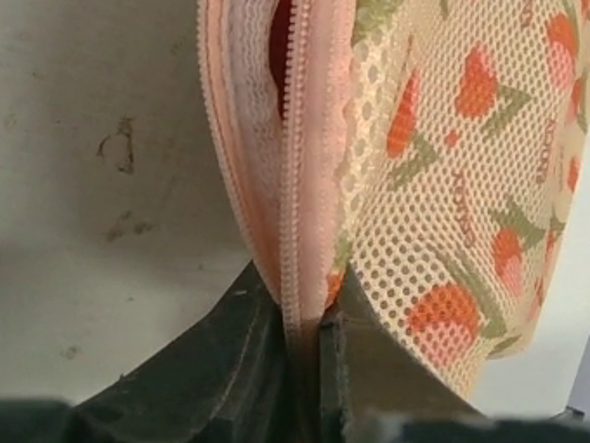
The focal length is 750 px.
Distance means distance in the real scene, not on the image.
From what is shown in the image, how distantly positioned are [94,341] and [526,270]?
0.427ft

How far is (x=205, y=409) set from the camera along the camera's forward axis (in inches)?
3.00

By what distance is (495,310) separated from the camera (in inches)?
8.37

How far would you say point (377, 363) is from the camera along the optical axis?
0.090 meters

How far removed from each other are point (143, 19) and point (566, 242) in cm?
43.3

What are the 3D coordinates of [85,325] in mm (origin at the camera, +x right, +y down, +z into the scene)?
(-51, 26, 190)

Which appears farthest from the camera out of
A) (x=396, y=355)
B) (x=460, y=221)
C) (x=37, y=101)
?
(x=460, y=221)

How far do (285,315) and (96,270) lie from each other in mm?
88

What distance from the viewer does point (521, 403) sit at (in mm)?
564

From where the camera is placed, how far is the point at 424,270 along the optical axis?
0.175 metres

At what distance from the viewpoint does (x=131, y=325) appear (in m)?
0.202

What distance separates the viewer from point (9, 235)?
0.537 feet

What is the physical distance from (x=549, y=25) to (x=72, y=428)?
213 mm

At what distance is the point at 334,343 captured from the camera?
9.8 cm

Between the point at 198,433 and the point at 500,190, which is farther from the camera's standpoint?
the point at 500,190

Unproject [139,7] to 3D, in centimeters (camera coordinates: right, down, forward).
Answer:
(-3.5, -4.9, 17.2)

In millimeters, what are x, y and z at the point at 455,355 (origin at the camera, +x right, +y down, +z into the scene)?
(40, 33, 186)

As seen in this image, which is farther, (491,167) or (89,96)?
(491,167)

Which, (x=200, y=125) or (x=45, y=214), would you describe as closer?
(x=45, y=214)

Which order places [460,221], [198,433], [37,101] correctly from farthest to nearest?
[460,221]
[37,101]
[198,433]

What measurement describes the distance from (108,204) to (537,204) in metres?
0.130

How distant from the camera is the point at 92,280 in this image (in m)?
0.187

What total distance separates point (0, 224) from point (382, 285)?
82 millimetres
